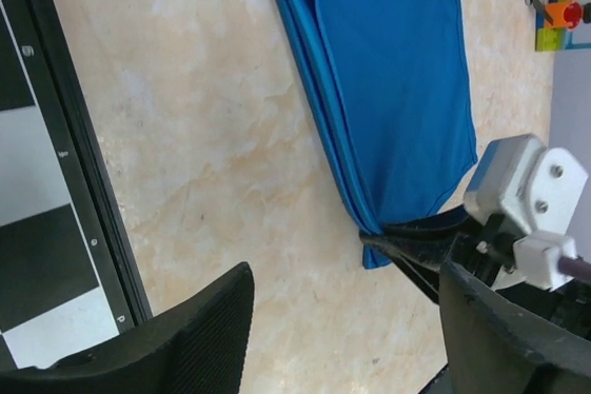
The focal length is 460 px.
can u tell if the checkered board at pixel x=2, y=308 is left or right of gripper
Left

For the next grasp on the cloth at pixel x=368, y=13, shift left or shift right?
Right

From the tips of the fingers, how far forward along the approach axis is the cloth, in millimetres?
Roughly 241 millimeters

